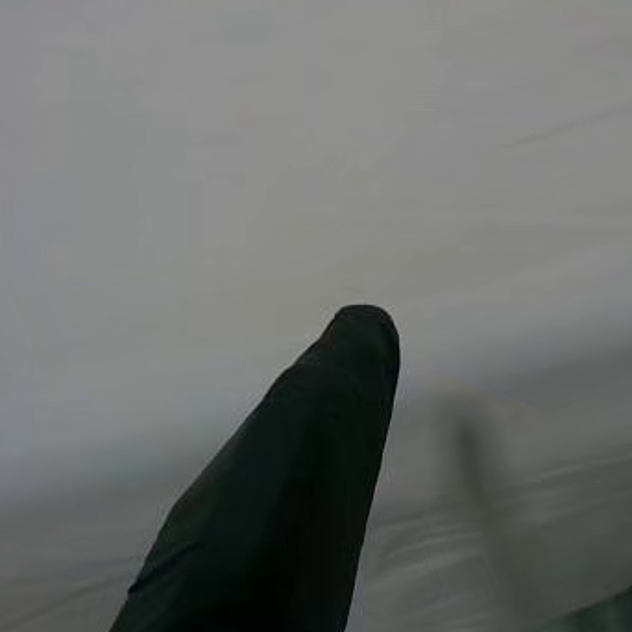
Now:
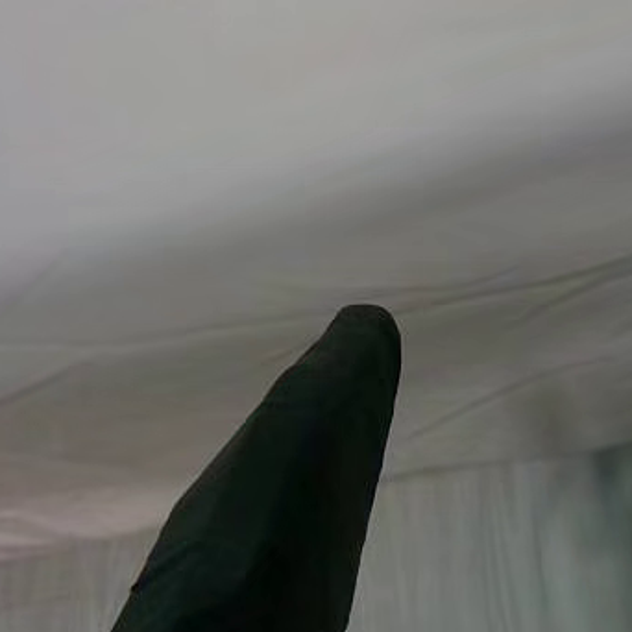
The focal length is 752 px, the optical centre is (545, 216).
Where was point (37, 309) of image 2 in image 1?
out of view
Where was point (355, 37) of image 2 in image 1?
[97, 346]
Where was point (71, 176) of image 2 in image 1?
out of view
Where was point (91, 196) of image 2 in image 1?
out of view
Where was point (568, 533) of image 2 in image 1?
out of view
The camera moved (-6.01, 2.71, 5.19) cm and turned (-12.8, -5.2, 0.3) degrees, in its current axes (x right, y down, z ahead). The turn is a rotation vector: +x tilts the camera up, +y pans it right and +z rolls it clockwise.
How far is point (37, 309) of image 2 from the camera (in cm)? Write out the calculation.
In image 1: out of view, so can't triangulate
Estimated depth: about 18.5 cm
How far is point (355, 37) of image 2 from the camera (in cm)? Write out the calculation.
In image 1: (97, 346)
Lens distortion: small
Corrected for the turn = (97, 346) rotated by (12.8, 5.2, -0.3) degrees = (190, 177)
Shift in x = 190 - 355 = -165 px
Pixels from centre = 190 - 545 = -355 px
Depth = (focal length * move right - pixels from centre * move ahead) / shift = (752 * (-6.01) - (-355) * 5.19) / (-165) = (-4519.52 - (-1842.45)) / (-165) = -2677.07 / (-165) = 16.2 cm
